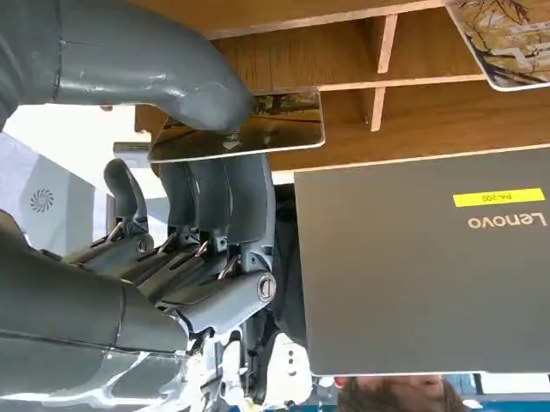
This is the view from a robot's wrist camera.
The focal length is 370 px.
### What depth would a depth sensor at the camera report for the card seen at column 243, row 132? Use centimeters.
12.1

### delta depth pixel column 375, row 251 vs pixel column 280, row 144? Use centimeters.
21.2

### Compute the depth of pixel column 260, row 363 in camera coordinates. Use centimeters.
191.0

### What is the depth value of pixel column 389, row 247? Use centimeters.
32.7

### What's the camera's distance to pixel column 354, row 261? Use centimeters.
32.5

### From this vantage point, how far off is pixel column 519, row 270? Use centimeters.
30.7

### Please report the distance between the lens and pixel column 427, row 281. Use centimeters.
31.1

